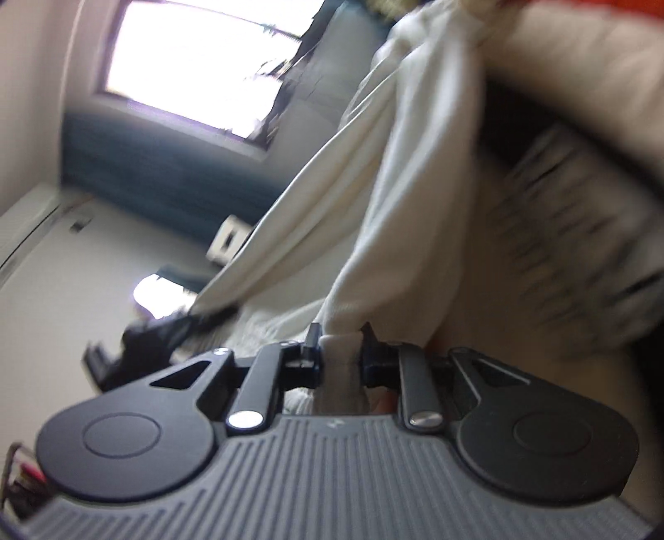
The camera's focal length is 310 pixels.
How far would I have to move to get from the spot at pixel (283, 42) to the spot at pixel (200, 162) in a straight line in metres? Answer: 0.92 m.
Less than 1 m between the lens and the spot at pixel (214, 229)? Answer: Nope.
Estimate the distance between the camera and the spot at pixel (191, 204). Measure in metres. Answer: 1.94 m.
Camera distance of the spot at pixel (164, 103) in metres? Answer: 1.69 m.
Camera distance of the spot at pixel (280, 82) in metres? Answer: 1.33 m.
